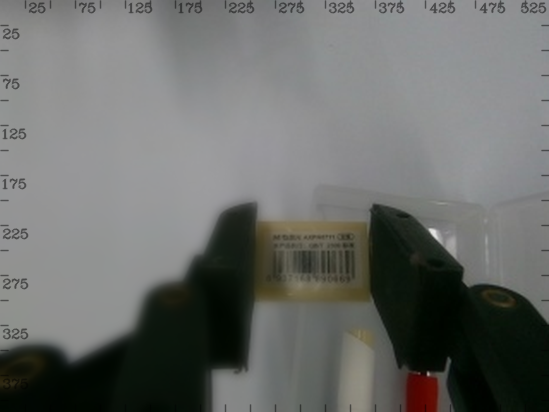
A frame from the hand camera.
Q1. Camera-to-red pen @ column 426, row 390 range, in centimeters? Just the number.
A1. 13.8

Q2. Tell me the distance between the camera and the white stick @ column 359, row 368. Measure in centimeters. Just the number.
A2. 14.2

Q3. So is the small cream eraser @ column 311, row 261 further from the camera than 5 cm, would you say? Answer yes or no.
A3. Yes.

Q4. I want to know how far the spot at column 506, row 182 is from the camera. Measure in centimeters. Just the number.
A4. 17.8

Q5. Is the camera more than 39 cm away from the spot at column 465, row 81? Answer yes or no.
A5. No.

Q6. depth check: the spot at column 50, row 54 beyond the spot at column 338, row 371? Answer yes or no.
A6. Yes.

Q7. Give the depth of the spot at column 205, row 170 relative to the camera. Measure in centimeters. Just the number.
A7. 17.6

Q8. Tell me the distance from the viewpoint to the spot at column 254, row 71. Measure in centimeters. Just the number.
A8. 19.5

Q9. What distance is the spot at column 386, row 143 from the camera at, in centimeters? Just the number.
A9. 18.3

